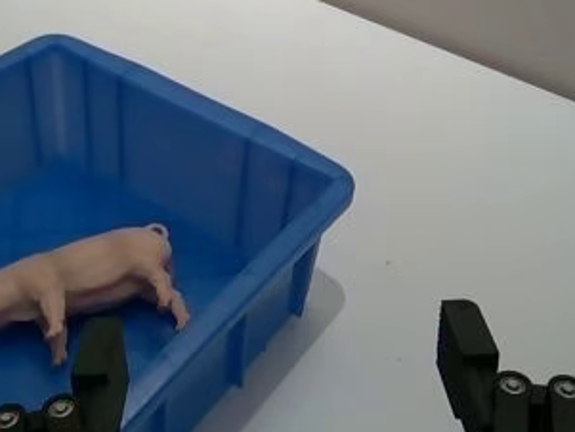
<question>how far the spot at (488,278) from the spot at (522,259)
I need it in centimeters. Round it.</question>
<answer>3 centimetres</answer>
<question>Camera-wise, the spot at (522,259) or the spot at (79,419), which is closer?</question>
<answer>the spot at (79,419)</answer>
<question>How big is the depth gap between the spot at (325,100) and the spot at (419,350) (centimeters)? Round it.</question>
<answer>13 centimetres</answer>
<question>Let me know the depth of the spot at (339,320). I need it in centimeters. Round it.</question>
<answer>35 centimetres</answer>
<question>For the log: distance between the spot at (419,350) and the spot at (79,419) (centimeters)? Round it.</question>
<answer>22 centimetres</answer>
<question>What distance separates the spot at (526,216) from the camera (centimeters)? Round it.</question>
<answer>42 centimetres</answer>
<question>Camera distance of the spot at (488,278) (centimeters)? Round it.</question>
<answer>38 centimetres</answer>
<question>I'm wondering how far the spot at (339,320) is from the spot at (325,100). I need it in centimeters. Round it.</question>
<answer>18 centimetres</answer>
